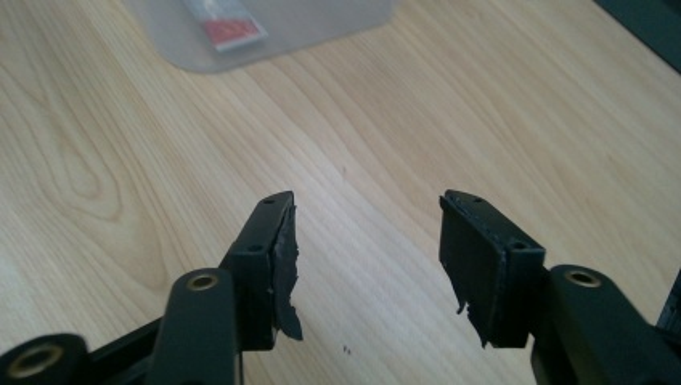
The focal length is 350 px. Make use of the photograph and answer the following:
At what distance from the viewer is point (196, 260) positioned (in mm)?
150

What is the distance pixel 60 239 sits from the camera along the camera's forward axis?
139 mm

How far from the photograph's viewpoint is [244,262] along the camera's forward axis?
70 millimetres

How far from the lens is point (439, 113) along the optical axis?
230mm

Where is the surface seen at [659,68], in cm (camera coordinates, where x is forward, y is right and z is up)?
(34.5, 31.7, 12.4)

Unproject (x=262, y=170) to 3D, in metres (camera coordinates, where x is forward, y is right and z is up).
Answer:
(0.176, -0.039, 0.011)

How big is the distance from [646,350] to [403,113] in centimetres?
18.6

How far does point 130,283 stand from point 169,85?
0.102 meters

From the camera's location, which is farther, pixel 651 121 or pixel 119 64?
pixel 651 121

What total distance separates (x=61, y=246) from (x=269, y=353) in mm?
93

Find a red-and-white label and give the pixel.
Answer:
[228,24]

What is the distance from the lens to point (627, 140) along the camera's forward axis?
0.276 m

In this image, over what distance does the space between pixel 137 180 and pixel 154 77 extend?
0.060m

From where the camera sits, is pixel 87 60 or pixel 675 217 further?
pixel 675 217

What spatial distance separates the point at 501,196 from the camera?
0.702ft

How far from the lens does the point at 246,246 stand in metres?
0.073

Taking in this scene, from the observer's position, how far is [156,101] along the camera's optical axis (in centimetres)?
17.6

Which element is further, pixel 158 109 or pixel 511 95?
pixel 511 95
